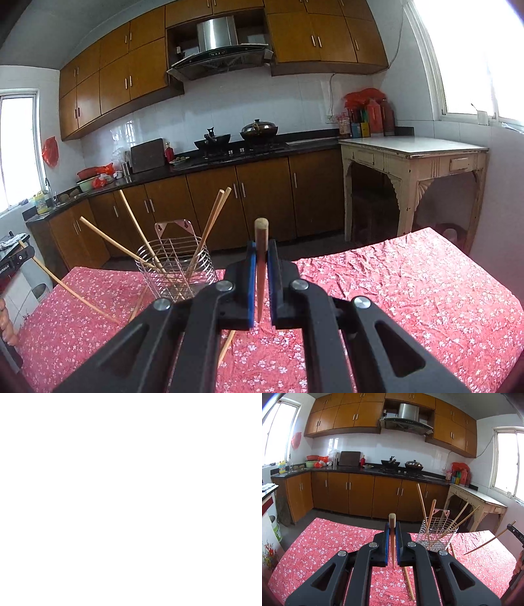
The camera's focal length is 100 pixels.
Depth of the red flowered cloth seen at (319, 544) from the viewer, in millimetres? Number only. 280
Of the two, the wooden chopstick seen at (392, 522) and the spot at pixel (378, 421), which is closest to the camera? wooden chopstick seen at (392, 522)
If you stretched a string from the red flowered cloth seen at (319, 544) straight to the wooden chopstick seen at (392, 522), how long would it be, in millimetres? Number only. 354
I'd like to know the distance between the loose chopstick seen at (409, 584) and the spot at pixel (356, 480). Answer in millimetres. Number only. 1356
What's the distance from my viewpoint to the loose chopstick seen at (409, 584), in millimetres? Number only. 212
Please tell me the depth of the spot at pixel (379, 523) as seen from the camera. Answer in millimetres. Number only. 1525
